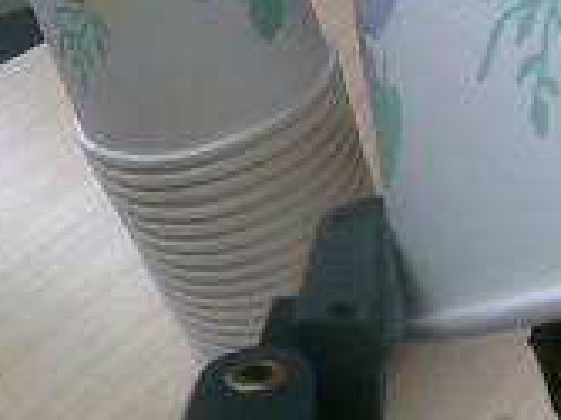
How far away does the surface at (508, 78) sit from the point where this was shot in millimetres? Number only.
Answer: 75
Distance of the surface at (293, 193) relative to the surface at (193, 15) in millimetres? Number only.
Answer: 52
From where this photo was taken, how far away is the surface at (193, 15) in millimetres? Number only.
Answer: 162
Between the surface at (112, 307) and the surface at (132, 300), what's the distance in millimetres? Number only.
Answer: 8
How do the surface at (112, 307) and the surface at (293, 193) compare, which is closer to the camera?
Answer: surface at (293, 193)
